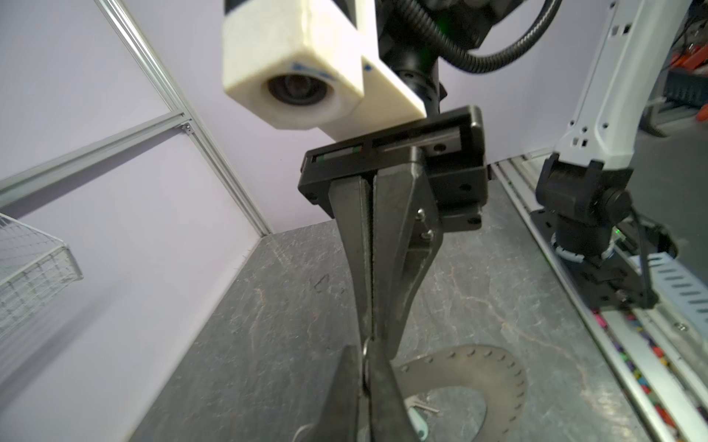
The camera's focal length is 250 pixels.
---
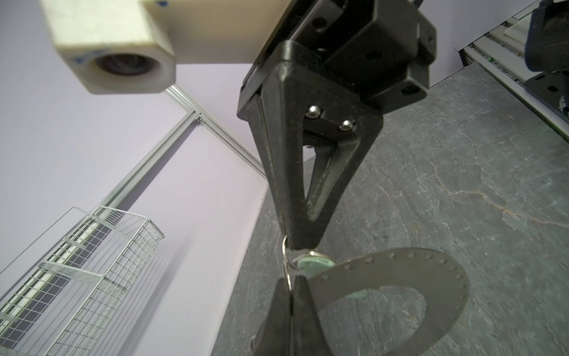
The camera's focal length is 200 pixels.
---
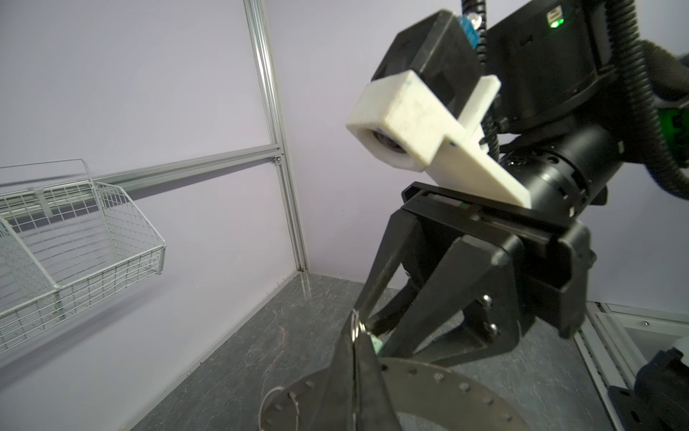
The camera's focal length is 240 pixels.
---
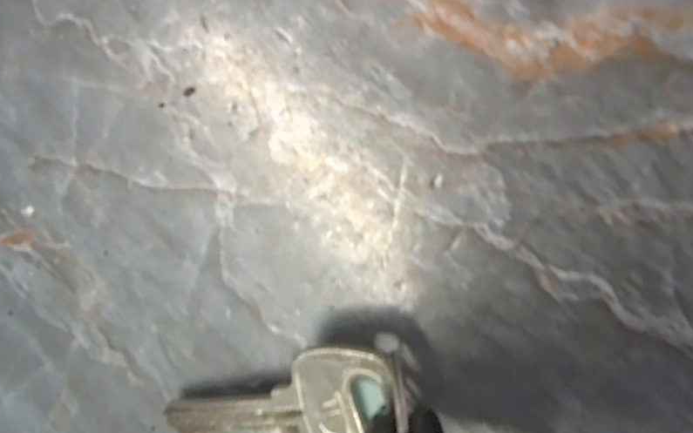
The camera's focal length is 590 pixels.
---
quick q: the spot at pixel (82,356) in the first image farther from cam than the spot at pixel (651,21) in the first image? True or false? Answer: true
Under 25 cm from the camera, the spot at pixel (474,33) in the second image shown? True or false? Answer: false
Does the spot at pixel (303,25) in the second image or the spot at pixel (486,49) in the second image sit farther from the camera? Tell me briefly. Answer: The spot at pixel (486,49) in the second image is the farther one.
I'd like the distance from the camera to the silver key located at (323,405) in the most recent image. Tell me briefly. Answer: Its depth is about 11.3 cm.
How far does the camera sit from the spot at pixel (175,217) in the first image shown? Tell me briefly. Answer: Around 61.1 cm.
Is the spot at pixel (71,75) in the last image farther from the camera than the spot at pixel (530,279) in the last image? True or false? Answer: true
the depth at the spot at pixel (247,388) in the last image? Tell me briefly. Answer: Around 12.4 cm.
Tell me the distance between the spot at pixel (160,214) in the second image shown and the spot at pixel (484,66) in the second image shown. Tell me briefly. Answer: That's roughly 84.9 cm.
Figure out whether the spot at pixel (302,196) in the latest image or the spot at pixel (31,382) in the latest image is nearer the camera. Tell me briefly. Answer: The nearer one is the spot at pixel (302,196) in the latest image.
